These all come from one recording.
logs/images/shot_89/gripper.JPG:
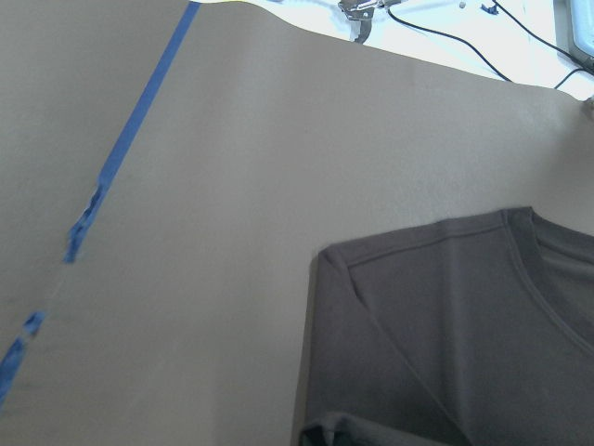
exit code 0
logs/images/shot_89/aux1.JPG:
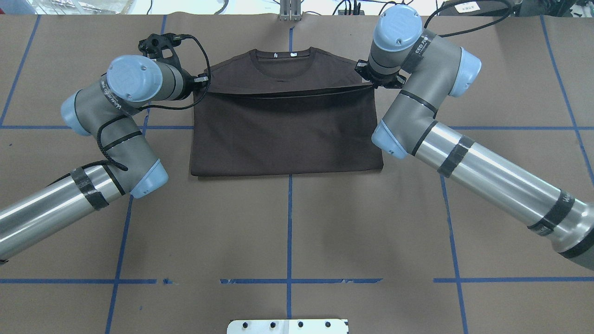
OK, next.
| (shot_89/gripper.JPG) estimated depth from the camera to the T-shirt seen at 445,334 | 10.5 inches |
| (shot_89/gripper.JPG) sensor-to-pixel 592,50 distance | 22.9 inches |
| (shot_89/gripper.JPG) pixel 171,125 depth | 12.3 inches |
